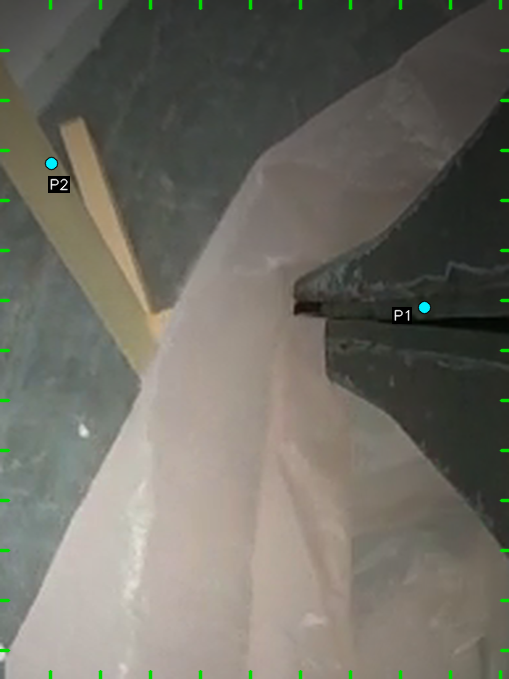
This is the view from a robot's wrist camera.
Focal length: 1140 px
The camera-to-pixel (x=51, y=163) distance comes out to 33.1 centimetres.
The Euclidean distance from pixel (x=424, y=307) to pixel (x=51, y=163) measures 24.8 centimetres.
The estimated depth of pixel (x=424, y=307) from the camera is 10.0 centimetres.
